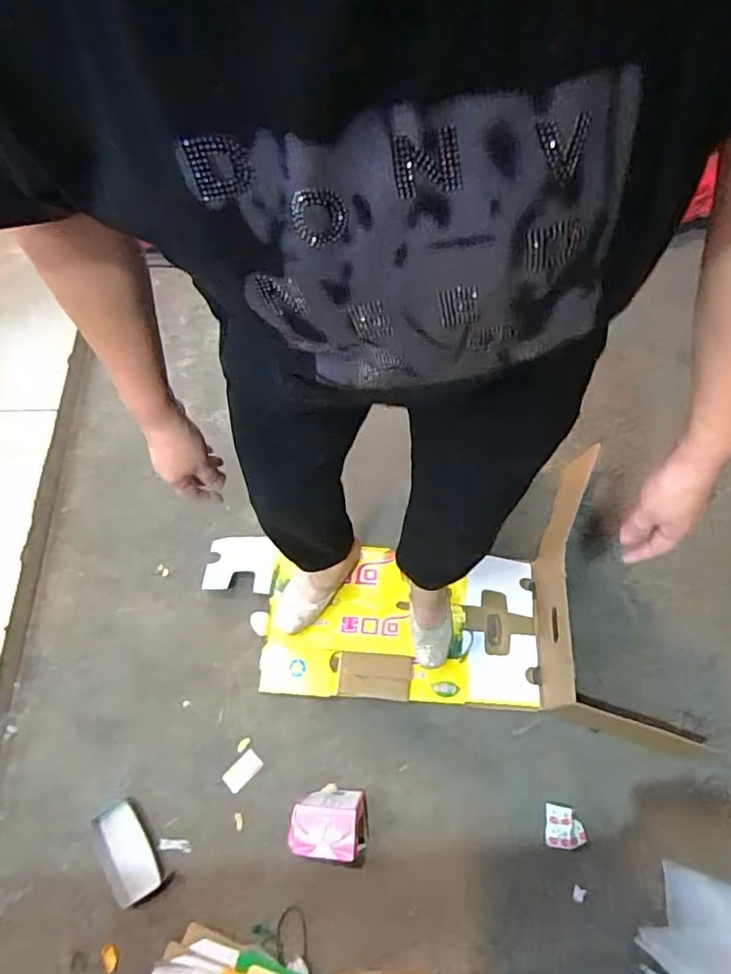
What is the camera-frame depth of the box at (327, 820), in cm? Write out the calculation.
Opposite edges: (288, 825), (368, 825)
Actual size across the line of sight ≈ 14.7 cm
Apparent size = 368 - 288 = 80 px
Focal length ≈ 580 px
Distance = focal length * actual size / apparent size = 580 * 14.7 / 80 = 106.6 cm
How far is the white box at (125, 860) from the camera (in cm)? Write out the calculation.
Opposite edges: (111, 807), (147, 899)
Actual size across the line of sight ≈ 18.1 cm
Apparent size = sqrt((147 - 111)^2 + (899 - 807)^2) = 99 px
Distance = focal length * actual size / apparent size = 580 * 18.1 / 99 = 106.0 cm
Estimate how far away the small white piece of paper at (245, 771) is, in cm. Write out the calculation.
Opposite edges: (257, 755), (226, 787)
Actual size across the line of sight ≈ 8.8 cm
Apparent size = sqrt((257 - 226)^2 + (787 - 755)^2) = 45 px
Distance = focal length * actual size / apparent size = 580 * 8.8 / 45 = 113.4 cm
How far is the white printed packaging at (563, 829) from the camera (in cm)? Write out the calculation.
Opposite edges: (565, 805), (565, 850)
Actual size across the line of sight ≈ 8.6 cm
Apparent size = 850 - 805 = 45 px
Distance = focal length * actual size / apparent size = 580 * 8.6 / 45 = 110.8 cm
